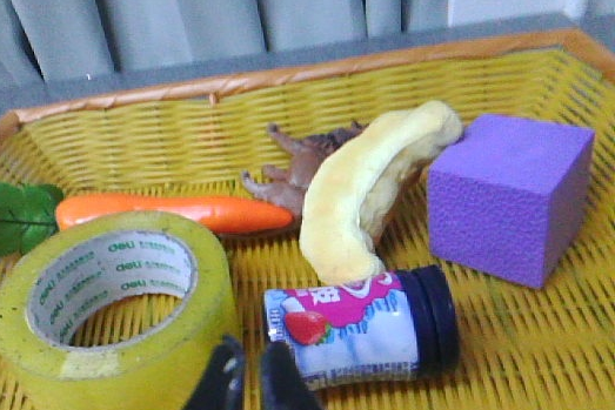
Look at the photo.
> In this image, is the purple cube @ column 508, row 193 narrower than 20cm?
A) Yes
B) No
A) Yes
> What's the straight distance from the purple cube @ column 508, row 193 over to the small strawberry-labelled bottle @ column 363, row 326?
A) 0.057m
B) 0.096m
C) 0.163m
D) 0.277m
B) 0.096m
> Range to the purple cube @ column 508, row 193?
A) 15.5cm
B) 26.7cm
B) 26.7cm
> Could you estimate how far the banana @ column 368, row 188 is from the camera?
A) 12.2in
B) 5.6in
A) 12.2in
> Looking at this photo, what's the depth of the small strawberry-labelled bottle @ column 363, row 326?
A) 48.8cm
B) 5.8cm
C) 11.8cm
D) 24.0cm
D) 24.0cm
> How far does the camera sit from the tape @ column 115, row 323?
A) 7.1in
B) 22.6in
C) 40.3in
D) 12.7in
D) 12.7in
